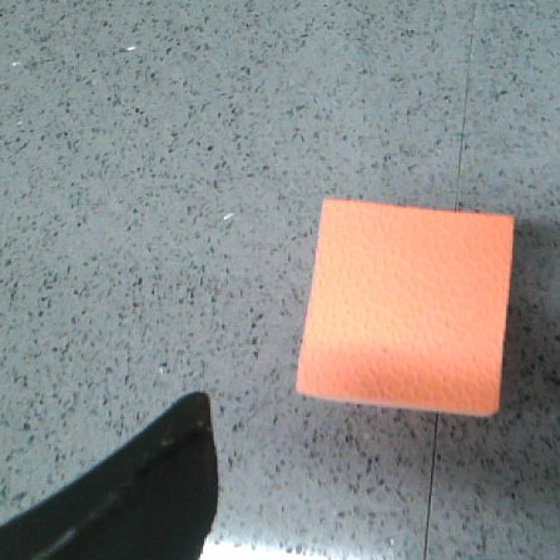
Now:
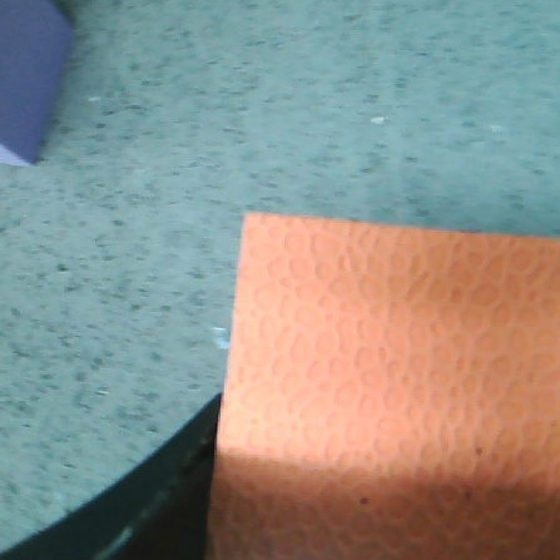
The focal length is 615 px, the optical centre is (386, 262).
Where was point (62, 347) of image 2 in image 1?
out of view
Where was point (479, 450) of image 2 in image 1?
moved
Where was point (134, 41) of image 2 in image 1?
out of view
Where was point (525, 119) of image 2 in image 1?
[83, 46]
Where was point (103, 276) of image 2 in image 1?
out of view
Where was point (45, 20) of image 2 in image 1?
out of view
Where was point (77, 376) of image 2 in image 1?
out of view
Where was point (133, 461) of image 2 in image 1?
out of view
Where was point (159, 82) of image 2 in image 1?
out of view
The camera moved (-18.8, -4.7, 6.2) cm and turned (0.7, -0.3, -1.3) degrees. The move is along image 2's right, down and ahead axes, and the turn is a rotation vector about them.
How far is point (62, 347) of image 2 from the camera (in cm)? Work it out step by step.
Same point in image 1: out of view, so can't triangulate
Estimated depth ≈ 21.1 cm
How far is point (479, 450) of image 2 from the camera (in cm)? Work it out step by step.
Same point in image 1: it moved, so can't triangulate
Estimated depth ≈ 9.0 cm
